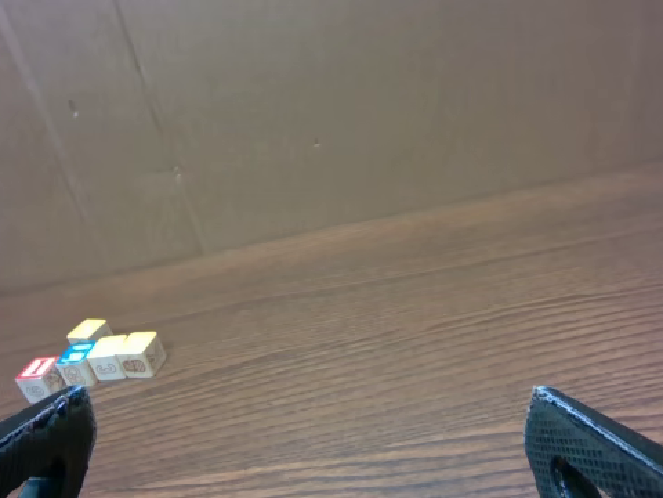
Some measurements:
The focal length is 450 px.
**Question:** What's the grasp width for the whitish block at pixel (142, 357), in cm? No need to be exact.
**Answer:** 4

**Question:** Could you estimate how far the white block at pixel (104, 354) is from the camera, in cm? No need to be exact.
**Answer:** 41

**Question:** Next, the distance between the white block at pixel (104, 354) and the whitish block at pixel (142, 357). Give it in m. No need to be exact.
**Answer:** 0.04

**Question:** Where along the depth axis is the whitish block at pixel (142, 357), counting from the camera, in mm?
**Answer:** 409

